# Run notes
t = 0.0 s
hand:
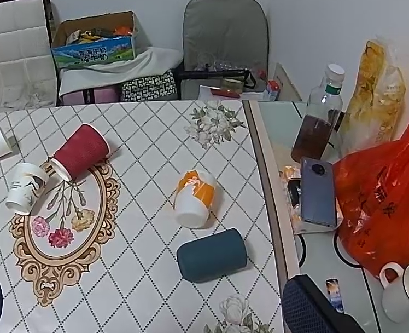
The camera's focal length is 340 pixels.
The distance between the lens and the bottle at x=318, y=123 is 74.7cm.
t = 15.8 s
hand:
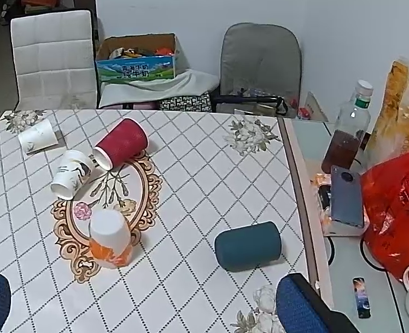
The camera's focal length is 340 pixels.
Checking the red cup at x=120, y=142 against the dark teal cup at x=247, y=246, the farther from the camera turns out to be the red cup.
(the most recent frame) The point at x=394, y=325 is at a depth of 55.9cm.
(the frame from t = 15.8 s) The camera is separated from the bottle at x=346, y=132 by 73.6cm.
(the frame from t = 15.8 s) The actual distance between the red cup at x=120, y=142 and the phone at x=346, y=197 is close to 54.5cm.
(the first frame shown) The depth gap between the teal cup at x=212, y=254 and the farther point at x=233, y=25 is 94.8cm.
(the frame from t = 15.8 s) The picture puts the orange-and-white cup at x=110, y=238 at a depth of 60.2cm.
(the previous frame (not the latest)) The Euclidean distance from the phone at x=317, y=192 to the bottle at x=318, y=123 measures 16.6cm.
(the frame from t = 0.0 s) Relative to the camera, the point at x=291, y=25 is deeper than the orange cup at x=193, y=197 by 66.4cm.
